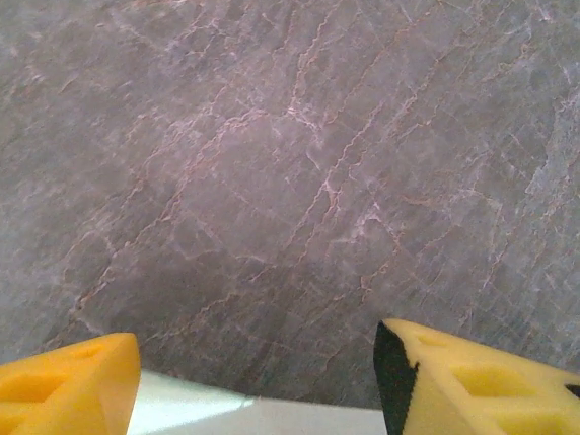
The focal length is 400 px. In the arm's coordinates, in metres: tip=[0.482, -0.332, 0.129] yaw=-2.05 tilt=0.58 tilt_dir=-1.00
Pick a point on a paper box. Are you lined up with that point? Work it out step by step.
Paper box: at (236, 414)
Going straight down, the gripper lands at: (191, 272)
Gap right in the image ≈ 0.022 m
Gap up in the image ≈ -0.073 m
Image right, in the arm's axes = (cos(yaw), sin(yaw)) = (cos(-2.05), sin(-2.05)) = (-0.461, -0.887)
Image up, in the arm's axes = (-sin(yaw), cos(yaw)) = (0.887, -0.461)
Move = gap right * image right + gap up * image up = 0.022 * (-0.461, -0.887) + (-0.073) * (0.887, -0.461) = (-0.075, 0.014) m
Goal = tip + move = (0.482, -0.332) + (-0.075, 0.014) = (0.407, -0.318) m
Distance to move = sqrt((-0.075)^2 + 0.014^2) = 0.076 m
Lined up (within 0.02 m)? 0.076 >= 0.02, so no
